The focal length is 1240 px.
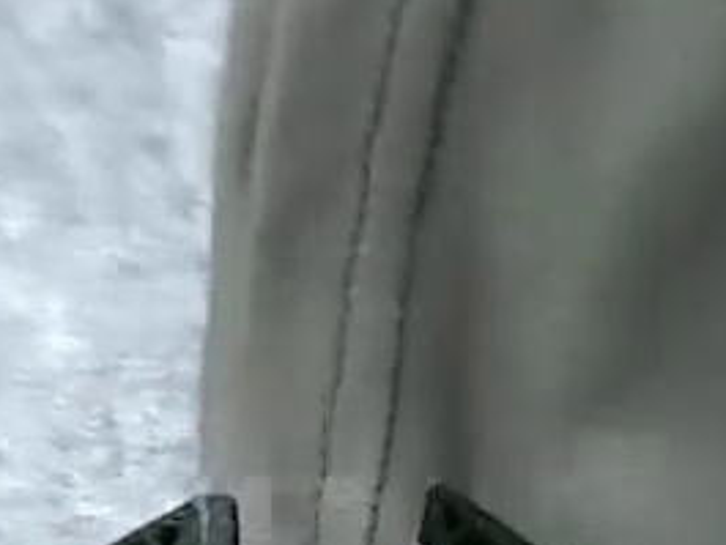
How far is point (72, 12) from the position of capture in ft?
0.435

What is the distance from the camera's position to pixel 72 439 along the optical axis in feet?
0.470

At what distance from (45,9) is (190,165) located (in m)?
0.022

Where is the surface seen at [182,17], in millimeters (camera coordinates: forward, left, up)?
(133, 19, 27)

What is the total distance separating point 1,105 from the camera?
0.135 metres

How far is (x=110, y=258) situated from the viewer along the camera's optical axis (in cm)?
13.9

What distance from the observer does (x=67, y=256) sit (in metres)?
0.139

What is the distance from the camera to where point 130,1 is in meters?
0.132

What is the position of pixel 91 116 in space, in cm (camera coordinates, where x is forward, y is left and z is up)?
(13.5, 3.0, 1.7)

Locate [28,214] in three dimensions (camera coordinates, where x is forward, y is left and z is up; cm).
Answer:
(13.8, 3.7, 0.6)

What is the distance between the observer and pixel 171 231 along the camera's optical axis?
0.138m

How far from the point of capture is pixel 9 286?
0.458 ft

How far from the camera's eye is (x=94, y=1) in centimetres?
13.2
